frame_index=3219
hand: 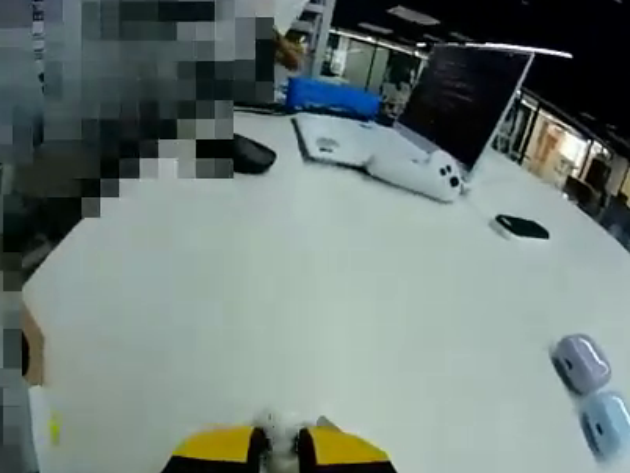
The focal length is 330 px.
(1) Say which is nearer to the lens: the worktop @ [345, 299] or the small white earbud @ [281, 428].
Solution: The small white earbud
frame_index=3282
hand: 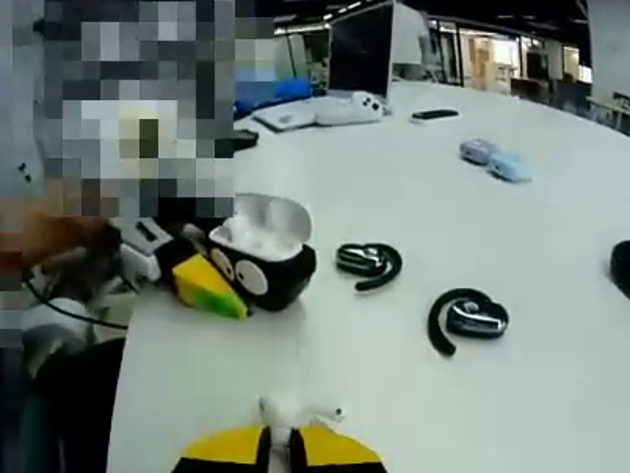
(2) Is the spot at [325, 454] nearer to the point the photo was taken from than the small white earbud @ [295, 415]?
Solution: Yes
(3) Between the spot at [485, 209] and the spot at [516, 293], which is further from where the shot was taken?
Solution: The spot at [485, 209]
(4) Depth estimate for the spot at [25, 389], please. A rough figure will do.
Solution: ~8 inches
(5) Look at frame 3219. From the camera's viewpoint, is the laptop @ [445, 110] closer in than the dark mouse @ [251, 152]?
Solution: No
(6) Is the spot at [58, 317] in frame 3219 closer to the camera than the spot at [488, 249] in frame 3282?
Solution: Yes
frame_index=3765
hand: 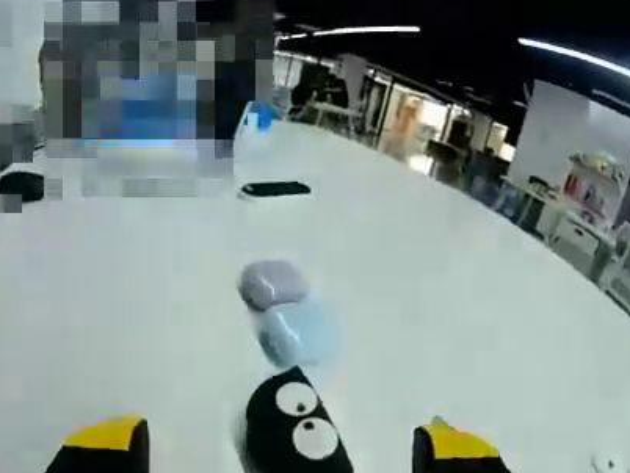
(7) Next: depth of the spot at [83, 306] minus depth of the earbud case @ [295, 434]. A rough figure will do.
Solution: ~3 inches
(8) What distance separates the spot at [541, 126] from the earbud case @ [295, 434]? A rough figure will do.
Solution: ~205 inches
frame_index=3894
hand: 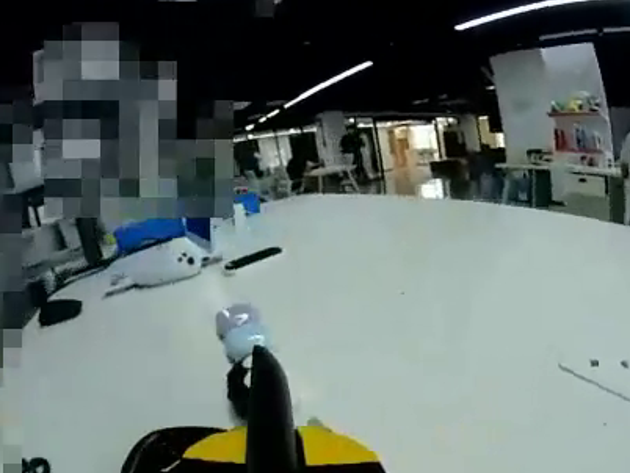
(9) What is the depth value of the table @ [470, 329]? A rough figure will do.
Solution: ~11 inches
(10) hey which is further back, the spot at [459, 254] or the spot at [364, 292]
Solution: The spot at [459, 254]
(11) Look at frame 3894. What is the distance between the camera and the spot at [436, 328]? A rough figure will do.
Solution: ~12 inches
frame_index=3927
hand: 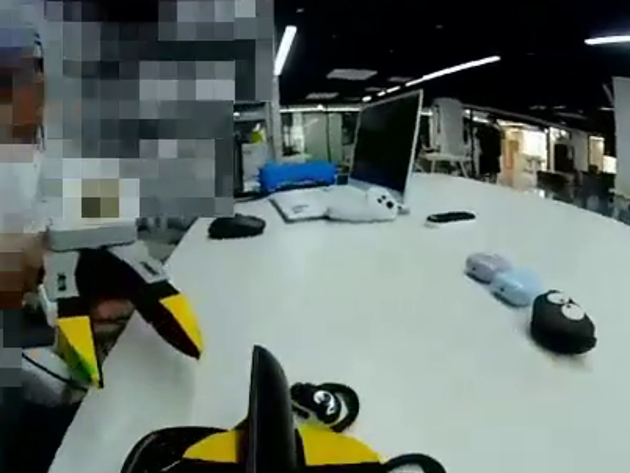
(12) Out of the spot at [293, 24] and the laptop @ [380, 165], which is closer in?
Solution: The laptop @ [380, 165]
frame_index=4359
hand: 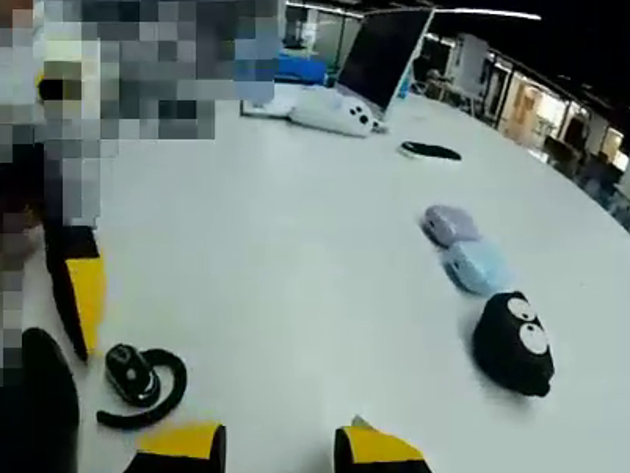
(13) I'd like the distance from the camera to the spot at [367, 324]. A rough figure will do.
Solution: ~7 inches
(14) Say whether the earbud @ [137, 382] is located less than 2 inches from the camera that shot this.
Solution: No
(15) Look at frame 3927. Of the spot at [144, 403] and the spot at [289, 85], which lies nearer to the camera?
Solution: The spot at [144, 403]
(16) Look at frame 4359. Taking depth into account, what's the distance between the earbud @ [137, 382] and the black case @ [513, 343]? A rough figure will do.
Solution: ~8 inches
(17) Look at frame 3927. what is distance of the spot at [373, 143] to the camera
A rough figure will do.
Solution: ~32 inches
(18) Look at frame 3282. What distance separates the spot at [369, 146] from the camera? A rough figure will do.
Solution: ~18 inches
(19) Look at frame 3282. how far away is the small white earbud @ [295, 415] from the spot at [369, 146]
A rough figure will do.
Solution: ~16 inches
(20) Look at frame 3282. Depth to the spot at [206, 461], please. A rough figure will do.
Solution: ~3 inches
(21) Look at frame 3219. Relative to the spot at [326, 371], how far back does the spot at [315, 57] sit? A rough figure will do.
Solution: ~63 inches
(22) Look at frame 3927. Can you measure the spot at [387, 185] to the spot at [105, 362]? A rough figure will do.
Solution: ~25 inches
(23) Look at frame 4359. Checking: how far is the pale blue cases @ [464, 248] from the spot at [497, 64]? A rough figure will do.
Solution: ~228 inches
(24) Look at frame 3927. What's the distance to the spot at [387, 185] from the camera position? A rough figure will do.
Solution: ~28 inches
